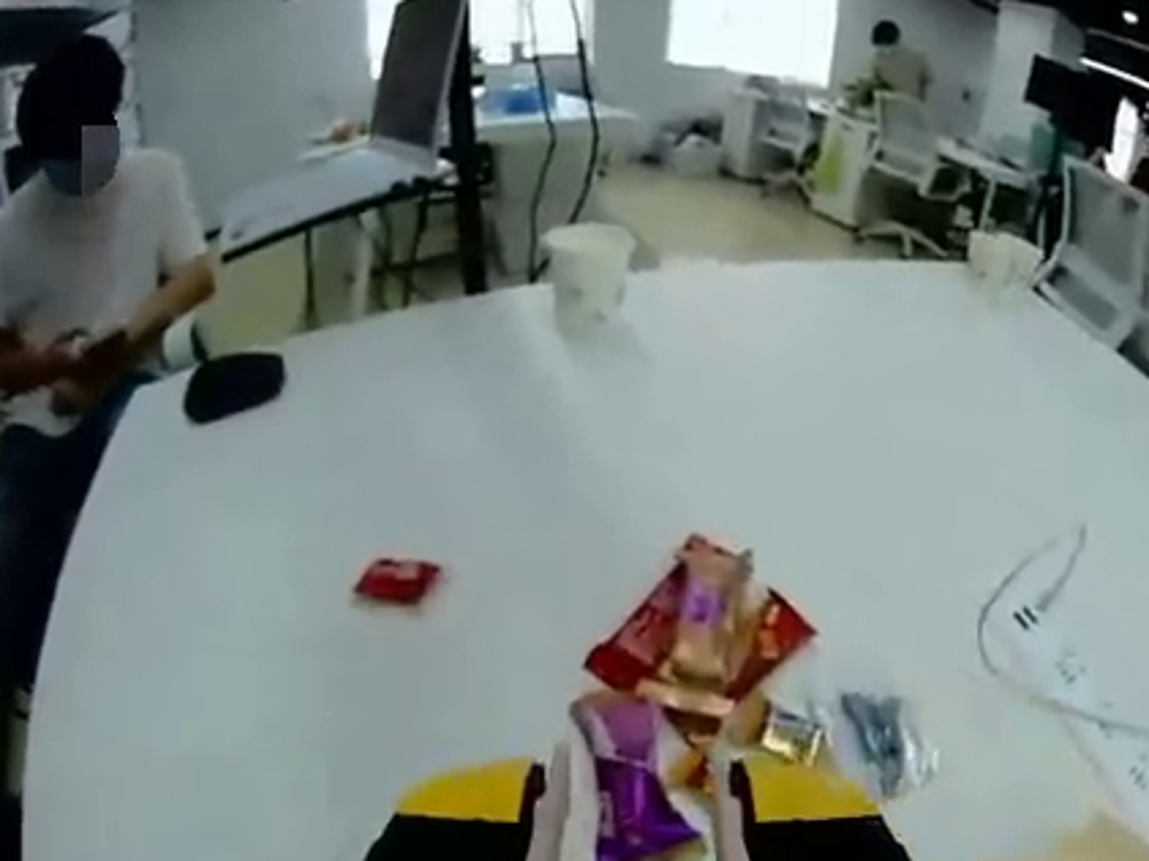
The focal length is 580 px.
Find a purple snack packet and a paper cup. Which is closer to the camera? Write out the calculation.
Purple snack packet: at (643, 835), depth ≈ 18.8 cm
Paper cup: at (589, 257), depth ≈ 42.3 cm
Comparison: 18.8 < 42.3
Answer: purple snack packet
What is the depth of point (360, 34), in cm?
243.8
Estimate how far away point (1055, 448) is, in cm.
40.9
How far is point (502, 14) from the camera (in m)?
3.023
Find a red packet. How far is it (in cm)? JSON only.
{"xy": [390, 581], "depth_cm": 26.9}
